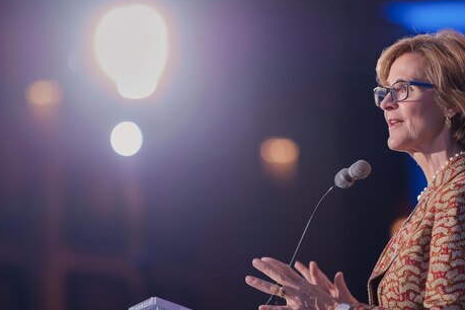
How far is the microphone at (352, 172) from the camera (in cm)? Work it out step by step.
Opposite edges: (334, 184), (370, 164)
True size parallel to the image plane ≈ 7.3 cm
Size in pixels = √((370 - 334)² + (184 - 164)²) = 41 px
Focal length ≈ 3360 px
Distance from the camera = focal length · true size / size in pixels = 3360 · 7.3 / 41 = 598.2 cm
